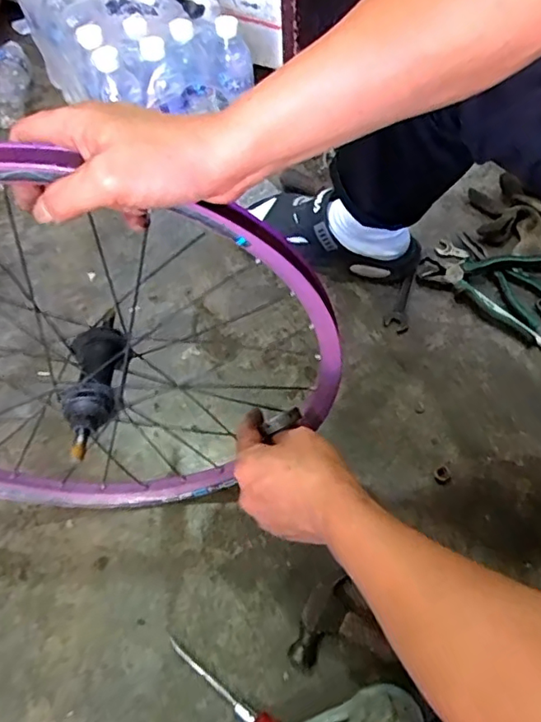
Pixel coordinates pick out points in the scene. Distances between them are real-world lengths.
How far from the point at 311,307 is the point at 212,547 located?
0.322 metres

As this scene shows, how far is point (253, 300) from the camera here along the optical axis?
31.78 inches

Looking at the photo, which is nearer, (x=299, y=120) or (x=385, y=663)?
(x=299, y=120)

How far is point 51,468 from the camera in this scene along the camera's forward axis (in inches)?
27.12

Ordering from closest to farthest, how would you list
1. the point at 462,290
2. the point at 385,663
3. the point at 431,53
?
the point at 431,53 → the point at 385,663 → the point at 462,290

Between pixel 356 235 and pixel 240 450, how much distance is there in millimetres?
397

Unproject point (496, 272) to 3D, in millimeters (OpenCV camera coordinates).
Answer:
(339, -133, 774)

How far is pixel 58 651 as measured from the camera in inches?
23.74

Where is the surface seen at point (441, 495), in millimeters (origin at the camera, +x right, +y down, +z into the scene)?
(201, 151, 636)

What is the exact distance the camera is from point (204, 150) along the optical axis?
32.0 centimetres

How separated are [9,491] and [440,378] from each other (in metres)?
0.498

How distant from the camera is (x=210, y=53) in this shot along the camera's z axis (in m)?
0.805

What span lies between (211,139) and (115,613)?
490mm

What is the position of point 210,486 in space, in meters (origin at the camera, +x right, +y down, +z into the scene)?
(-0.058, 0.132, 0.639)

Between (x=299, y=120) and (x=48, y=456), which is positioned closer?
(x=299, y=120)

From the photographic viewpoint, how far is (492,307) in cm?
75.9

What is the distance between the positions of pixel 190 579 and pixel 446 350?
0.413m

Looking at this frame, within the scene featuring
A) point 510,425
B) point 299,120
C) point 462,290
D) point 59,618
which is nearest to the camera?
point 299,120

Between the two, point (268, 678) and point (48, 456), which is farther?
point (48, 456)

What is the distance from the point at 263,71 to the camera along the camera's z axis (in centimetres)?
102.6

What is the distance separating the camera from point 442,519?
2.044 ft

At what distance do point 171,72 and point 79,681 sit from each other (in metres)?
0.737

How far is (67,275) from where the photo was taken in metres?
0.823
